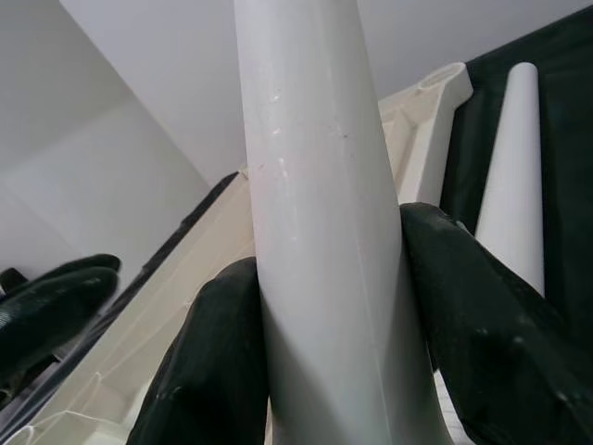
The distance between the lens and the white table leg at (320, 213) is 0.074 m.
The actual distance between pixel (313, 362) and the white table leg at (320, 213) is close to 0.028 m.
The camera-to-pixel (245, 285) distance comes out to 0.076 m.
